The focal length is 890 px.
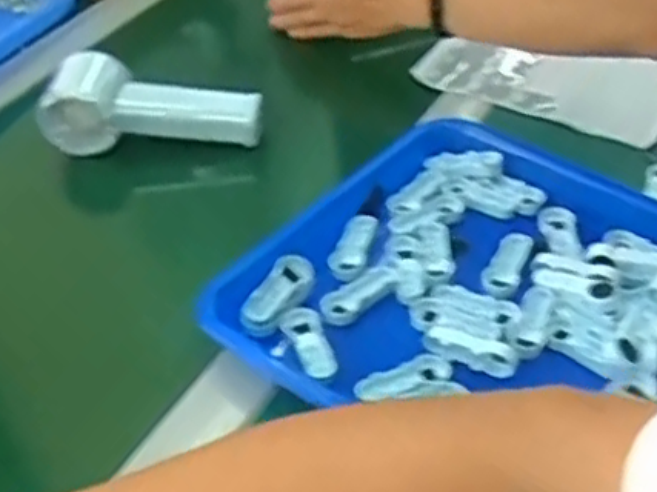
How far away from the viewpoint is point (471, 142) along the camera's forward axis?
1.941 ft

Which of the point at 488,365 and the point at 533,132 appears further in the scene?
the point at 533,132

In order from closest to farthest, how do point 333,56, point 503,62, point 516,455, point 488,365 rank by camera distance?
point 516,455 < point 488,365 < point 503,62 < point 333,56

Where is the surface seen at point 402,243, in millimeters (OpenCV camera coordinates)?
(45, -1, 545)

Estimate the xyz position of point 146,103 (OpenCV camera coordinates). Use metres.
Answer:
(-0.126, -0.099, 0.626)

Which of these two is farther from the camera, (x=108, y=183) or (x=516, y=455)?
(x=108, y=183)

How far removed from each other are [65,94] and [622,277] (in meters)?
0.392

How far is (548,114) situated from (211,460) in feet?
1.439

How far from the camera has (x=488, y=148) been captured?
58.9cm

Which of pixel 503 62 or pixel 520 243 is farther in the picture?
pixel 503 62

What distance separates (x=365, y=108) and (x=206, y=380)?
37.6 centimetres

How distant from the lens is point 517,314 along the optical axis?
0.500m

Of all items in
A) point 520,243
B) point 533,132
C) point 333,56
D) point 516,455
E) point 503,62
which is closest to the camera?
point 516,455

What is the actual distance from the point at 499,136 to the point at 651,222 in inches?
4.57

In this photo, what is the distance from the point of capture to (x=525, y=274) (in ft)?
1.712

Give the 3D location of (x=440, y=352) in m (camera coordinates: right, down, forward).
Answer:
(0.061, 0.058, 0.481)

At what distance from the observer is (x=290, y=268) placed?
521mm

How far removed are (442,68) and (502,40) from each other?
0.075 metres

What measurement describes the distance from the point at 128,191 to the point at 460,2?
28.1 cm

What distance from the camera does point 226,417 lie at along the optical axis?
50.6 centimetres

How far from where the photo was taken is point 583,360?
480mm

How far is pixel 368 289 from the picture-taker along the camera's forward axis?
1.685 ft

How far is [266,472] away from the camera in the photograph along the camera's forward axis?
0.294 meters
